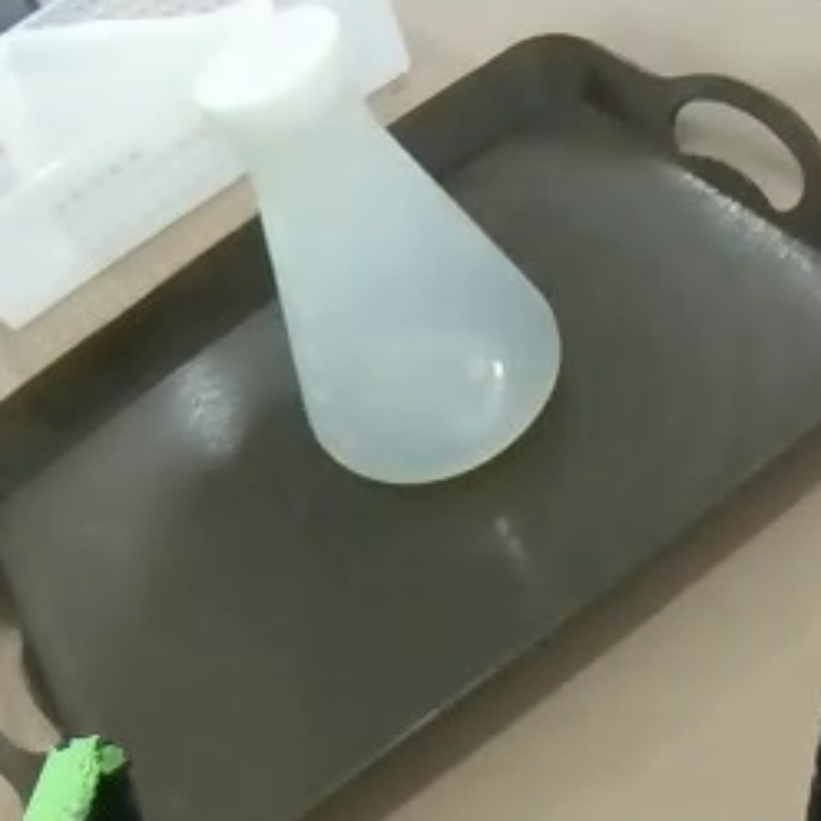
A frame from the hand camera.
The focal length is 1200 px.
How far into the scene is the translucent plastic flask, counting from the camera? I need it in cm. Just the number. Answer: 40.6
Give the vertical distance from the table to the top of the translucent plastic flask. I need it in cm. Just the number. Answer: 18.1
